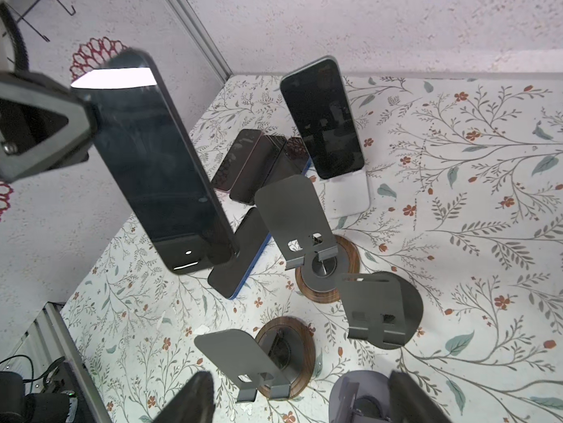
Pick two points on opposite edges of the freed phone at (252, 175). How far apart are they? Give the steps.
Actual span ≈ 14.7 cm
Edges: (239, 202), (274, 135)
Span in pixels = √((274 − 239)² + (202 − 135)²) = 76 px
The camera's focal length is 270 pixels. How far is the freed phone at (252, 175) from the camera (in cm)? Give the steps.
Depth = focal length × actual span / span in pixels = 270 × 14.7 / 76 = 52.2 cm
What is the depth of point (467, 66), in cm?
44.2
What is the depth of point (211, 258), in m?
0.225
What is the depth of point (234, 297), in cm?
42.6
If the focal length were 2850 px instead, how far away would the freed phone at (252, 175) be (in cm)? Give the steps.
Depth = focal length × actual span / span in pixels = 2850 × 14.7 / 76 = 551.2 cm
